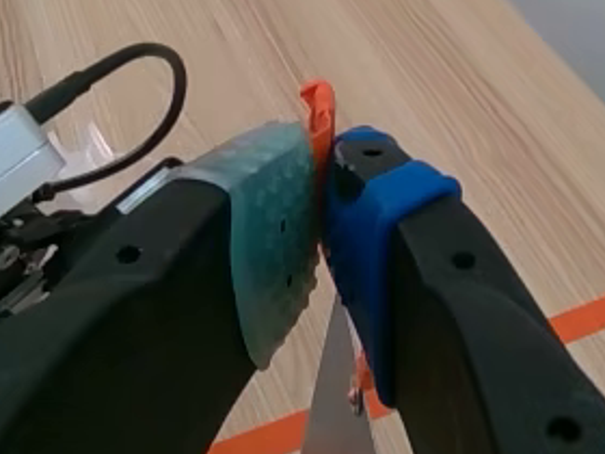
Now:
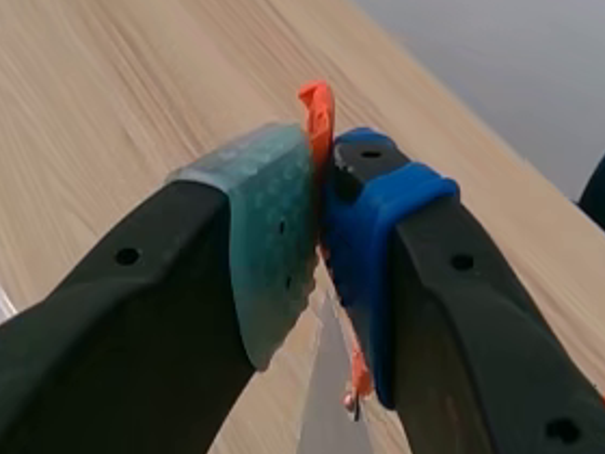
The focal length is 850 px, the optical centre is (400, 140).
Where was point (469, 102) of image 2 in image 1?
[551, 45]
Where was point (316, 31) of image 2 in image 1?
out of view
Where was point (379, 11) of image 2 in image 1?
out of view
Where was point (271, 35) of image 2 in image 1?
out of view
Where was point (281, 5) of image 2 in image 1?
out of view
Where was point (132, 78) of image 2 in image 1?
out of view
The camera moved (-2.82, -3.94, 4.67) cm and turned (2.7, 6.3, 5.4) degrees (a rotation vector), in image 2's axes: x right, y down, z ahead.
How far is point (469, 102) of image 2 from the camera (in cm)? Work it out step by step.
Match in image 1: (551, 45)
Lens distortion: small
With the camera's turn undone = (551, 45) rotated by (-2.7, -6.3, -5.4) degrees = (448, 77)
Disparity in y = 77 - 102 = -25 px
Pixels from centre = 77 - 140 = -63 px
Depth = (focal length · move down - pixels from centre · move ahead) / disparity = (850 · (-3.94) - (-63) · 4.67) / (-25) = (-3349 - (-294.21)) / (-25) = -3054.79 / (-25) = 122.2 cm
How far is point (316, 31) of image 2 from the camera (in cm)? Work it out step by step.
Match in image 1: out of view, so can't triangulate
Estimated depth ≈ 74.0 cm
